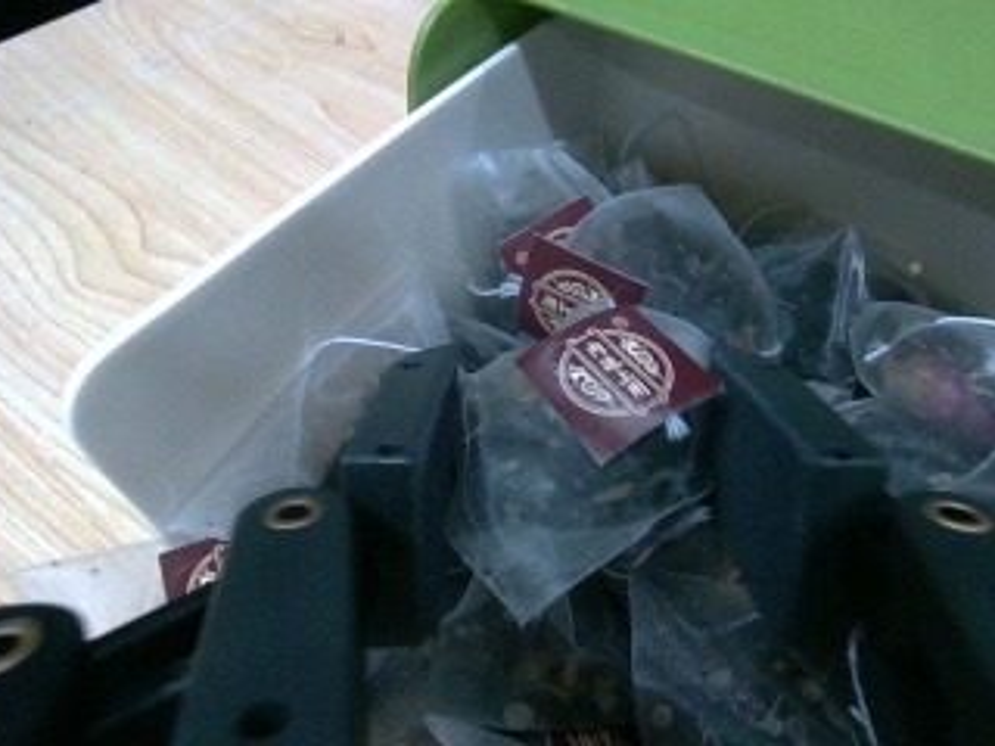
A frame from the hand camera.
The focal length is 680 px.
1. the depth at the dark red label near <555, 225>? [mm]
The depth is 120 millimetres.
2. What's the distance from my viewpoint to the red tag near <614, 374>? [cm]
About 8 centimetres.
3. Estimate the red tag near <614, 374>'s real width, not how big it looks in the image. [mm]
It's about 17 millimetres across.
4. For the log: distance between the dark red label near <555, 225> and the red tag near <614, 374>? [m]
0.05 metres
